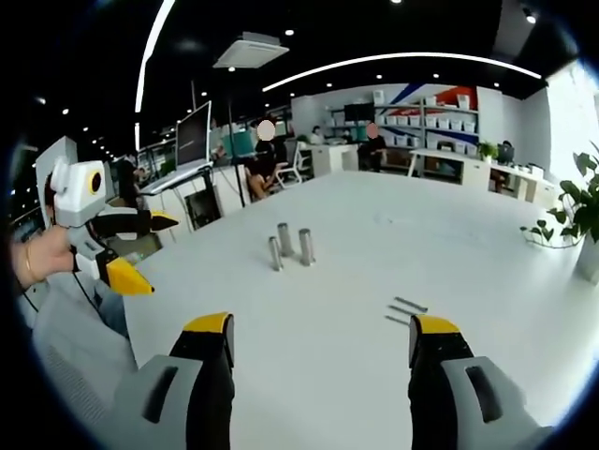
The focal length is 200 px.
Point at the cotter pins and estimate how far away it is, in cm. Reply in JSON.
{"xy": [404, 312], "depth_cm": 23.3}
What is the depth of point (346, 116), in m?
3.63
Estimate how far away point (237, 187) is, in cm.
210.3
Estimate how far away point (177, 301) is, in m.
0.28
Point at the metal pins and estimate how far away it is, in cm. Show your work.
Location: (285, 239)
Opposite edges: (282, 223), (288, 256)
Apparent span = sqrt((288 - 282)**2 + (256 - 223)**2) = 34 px
Physical span ~ 6.6 cm
Depth = focal length * physical span / apparent span = 200 * 6.6 / 34 = 38.8 cm
